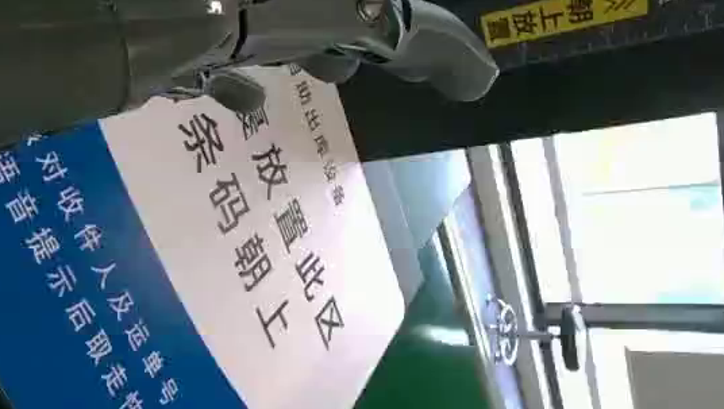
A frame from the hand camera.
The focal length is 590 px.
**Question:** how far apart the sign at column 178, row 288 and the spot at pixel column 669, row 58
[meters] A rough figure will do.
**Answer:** 0.29

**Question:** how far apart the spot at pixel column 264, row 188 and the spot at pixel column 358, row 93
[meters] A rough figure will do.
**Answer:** 0.12

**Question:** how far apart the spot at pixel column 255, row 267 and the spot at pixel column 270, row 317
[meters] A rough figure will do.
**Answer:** 0.03

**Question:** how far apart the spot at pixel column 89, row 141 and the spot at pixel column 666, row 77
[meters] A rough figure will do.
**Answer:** 0.31

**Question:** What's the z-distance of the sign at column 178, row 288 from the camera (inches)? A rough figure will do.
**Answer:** 11

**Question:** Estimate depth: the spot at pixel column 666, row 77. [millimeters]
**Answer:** 346

